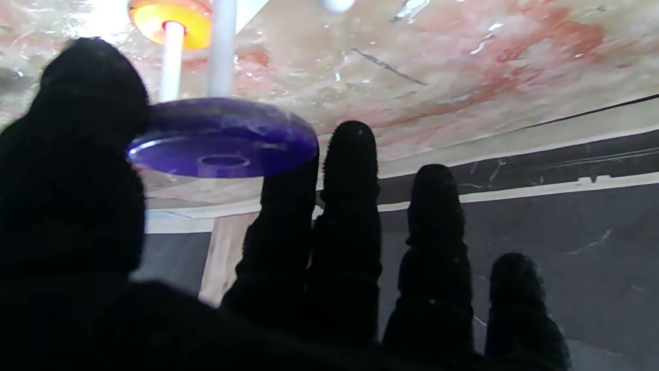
Estimate the distance from the camera to pixel (530, 88). Use cm. A rough figure will do.
40 centimeters.

Can you tell how far pixel (514, 212) is from the camera? Use cm. A rough figure will do.
I'd estimate 49 centimeters.

Does pixel (334, 28) or pixel (427, 110) sit farther from the camera?
I'd go with pixel (427, 110).

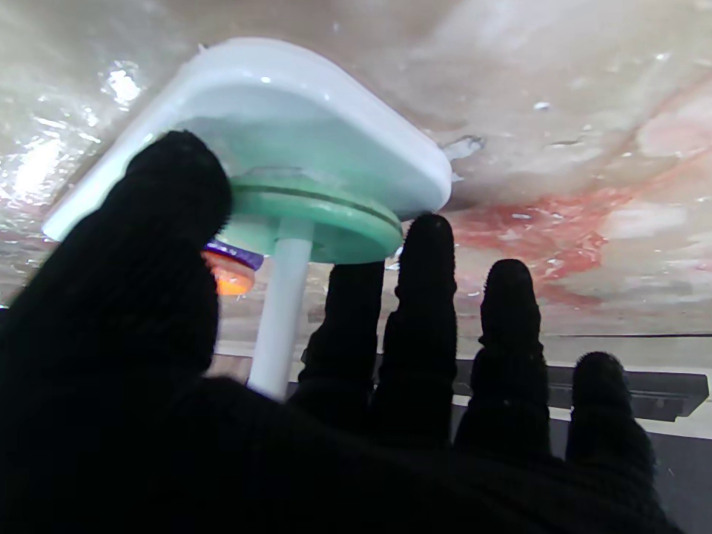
Estimate the distance from the camera to pixel (93, 86). Use cm. A rough figure will do.
11 centimeters.

Can you tell how far pixel (410, 277) is from the camera? Use cm. A rough figure will do.
I'd estimate 13 centimeters.

Does pixel (538, 145) or pixel (595, 27) sit farther from the camera?
I'd go with pixel (538, 145).

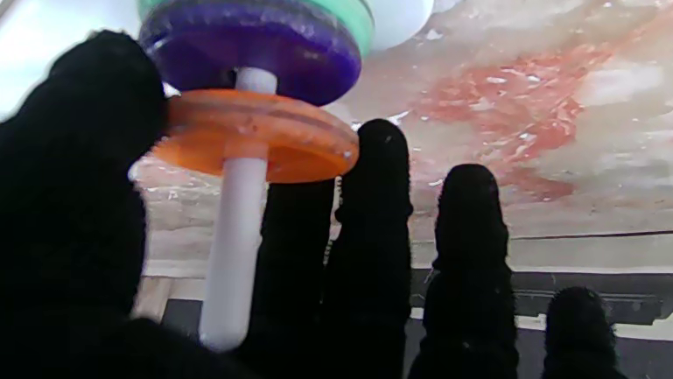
Estimate the distance from the camera to pixel (282, 46). Use cm. A rough figure will do.
11 centimeters.

Can you tell how far pixel (637, 17) is from the camera? Use cm. A rough figure will do.
I'd estimate 15 centimeters.

Does pixel (597, 227) or pixel (440, 24) sit farther from the camera?
I'd go with pixel (597, 227).

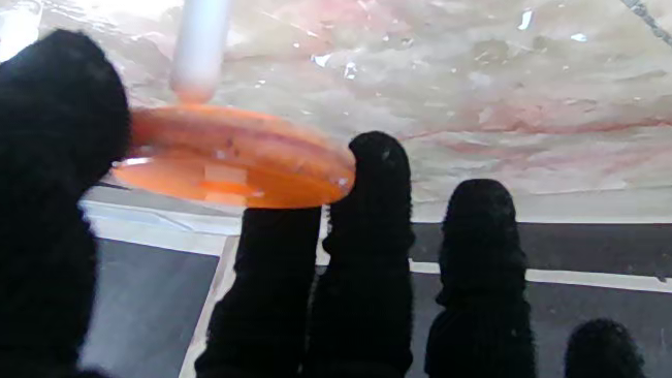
Estimate the distance from the camera to pixel (341, 66). Use cm. A rough figure will do.
34 centimeters.

Can you tell how far pixel (667, 336) is from the camera? Use cm. A rough figure will do.
I'd estimate 43 centimeters.

Does pixel (377, 108) or pixel (618, 83) sit farther from the camera?
I'd go with pixel (377, 108).

